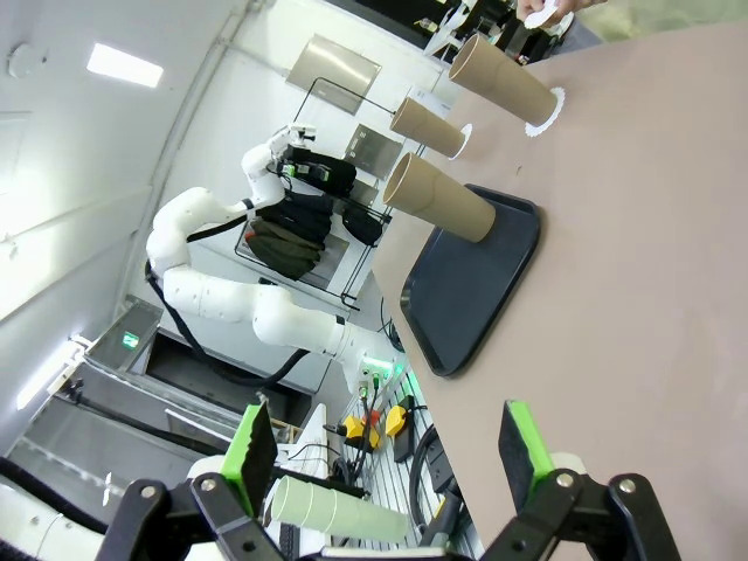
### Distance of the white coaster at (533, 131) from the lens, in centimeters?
60.6 centimeters

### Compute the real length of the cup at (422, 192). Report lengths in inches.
6.7 inches

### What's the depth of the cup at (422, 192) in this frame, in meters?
0.571 meters

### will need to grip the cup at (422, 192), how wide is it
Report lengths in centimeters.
7.0 centimeters

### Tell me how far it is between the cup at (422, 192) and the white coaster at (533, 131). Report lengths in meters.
0.223 meters

